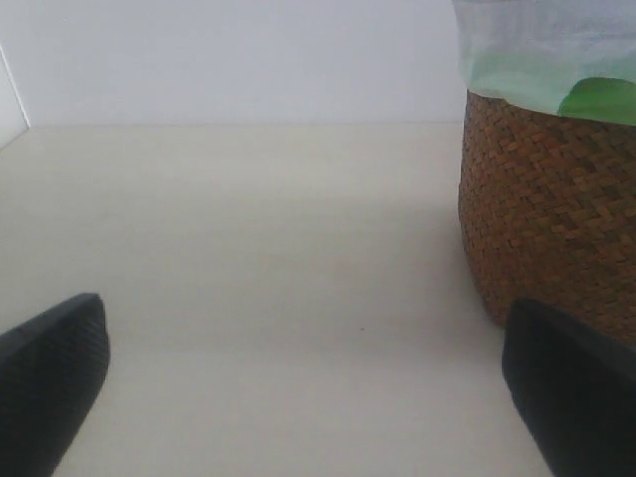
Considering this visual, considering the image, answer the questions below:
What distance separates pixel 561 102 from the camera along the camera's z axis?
0.763 feet

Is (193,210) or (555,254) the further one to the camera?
(193,210)

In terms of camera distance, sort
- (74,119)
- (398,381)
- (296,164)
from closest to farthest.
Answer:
1. (398,381)
2. (296,164)
3. (74,119)

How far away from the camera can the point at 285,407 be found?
1.033ft

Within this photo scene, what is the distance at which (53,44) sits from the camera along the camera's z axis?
0.64 metres

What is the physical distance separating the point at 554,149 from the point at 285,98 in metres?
0.46

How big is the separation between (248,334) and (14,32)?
1.820 ft

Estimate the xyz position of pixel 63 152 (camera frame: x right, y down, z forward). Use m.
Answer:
(-0.331, -0.112, 0.641)

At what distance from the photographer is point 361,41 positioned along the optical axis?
61.0 centimetres

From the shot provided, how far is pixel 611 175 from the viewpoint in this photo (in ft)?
0.79

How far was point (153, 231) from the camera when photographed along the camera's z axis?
480 millimetres

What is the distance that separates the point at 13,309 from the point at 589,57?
16.97 inches

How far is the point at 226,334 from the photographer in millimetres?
369

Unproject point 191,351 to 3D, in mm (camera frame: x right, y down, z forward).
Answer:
(-90, 80, 358)

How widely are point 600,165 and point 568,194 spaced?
0.03 m

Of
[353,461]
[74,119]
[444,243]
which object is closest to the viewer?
[353,461]

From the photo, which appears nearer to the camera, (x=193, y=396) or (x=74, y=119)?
(x=193, y=396)

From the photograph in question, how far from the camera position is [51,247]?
1.542 ft

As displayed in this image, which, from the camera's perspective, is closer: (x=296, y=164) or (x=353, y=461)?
(x=353, y=461)

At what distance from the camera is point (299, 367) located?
0.34 m

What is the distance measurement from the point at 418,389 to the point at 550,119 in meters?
0.18

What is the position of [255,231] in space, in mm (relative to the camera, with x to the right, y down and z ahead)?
(-60, -6, 472)

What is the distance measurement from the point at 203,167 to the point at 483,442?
0.43 metres
